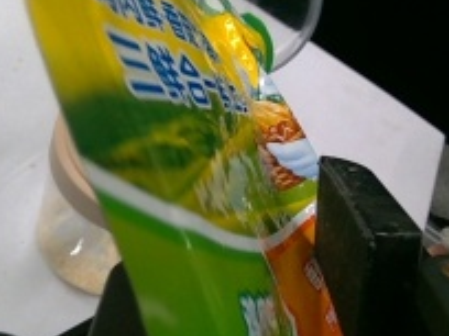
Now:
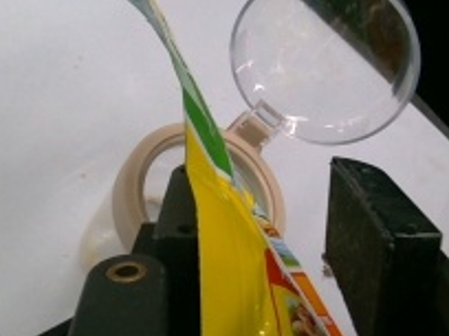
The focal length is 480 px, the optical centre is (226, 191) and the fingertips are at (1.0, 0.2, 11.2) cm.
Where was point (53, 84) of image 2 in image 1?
out of view
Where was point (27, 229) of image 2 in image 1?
out of view
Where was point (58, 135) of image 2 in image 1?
[4, 130]
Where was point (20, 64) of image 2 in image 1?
out of view
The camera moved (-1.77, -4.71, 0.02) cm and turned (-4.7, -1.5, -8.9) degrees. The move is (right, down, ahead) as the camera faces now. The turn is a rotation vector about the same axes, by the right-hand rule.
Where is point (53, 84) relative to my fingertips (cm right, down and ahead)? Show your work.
Match in image 1: out of view, so can't triangulate
Depth ≈ 30.7 cm
Right of the camera = (x − centre x) × depth / focal length = (53 − 226) × 30.7 / 480 = -11.1 cm
Down from the camera = (y − centre y) × depth / focal length = (84 − 191) × 30.7 / 480 = -6.8 cm
Offset = (right, down, depth) − fingertips = (-11.1, -6.8, 30.7) − (1.0, 0.2, 11.2) = (-12.1, -7.0, 19.5) cm
Between the fingers? no
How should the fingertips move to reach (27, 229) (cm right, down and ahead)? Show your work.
Match in image 1: out of view, so can't triangulate
Depth ≈ 26.4 cm
Right of the camera = (x − centre x) × depth / focal length = (27 − 226) × 26.4 / 480 = -10.9 cm
Down from the camera = (y − centre y) × depth / focal length = (229 − 191) × 26.4 / 480 = 2.1 cm
Offset = (right, down, depth) − fingertips = (-10.9, 2.1, 26.4) − (1.0, 0.2, 11.2) = (-11.9, 1.9, 15.2) cm
Between the fingers? no
